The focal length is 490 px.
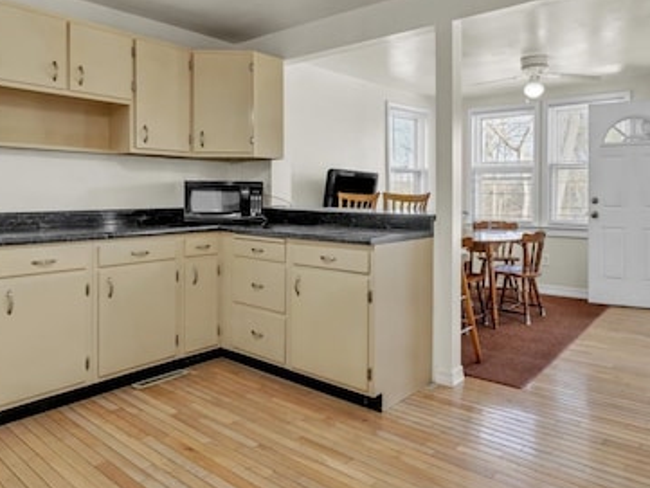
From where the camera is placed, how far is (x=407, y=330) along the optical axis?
297cm

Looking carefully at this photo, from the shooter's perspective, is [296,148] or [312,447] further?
[296,148]

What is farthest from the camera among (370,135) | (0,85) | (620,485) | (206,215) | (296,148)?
(370,135)

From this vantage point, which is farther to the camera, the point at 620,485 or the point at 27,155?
the point at 27,155

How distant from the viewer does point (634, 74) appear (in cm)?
501

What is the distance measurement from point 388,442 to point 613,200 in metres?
4.11

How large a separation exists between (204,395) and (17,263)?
1.24 m

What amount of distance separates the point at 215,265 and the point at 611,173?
4266 mm

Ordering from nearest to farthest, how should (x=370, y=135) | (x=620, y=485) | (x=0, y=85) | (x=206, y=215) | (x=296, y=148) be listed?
(x=620, y=485)
(x=0, y=85)
(x=206, y=215)
(x=296, y=148)
(x=370, y=135)

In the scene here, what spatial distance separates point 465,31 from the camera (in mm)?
3704

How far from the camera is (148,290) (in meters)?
3.20

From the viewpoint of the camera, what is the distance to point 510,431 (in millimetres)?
2540

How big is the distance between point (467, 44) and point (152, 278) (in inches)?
123

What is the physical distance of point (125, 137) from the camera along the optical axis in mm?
3412

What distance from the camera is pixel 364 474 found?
7.21 ft

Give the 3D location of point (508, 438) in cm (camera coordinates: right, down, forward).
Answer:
(91, 94, 247)

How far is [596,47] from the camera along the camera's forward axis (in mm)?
4129

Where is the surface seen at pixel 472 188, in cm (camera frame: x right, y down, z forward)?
(199, -76, 645)

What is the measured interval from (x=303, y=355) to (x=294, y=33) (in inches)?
95.8

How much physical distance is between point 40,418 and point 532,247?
159 inches

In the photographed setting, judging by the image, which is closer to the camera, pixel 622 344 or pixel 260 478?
pixel 260 478

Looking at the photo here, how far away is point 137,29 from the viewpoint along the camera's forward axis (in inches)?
143

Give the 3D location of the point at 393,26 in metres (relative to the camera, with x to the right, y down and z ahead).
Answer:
(0.46, -1.45, 3.14)
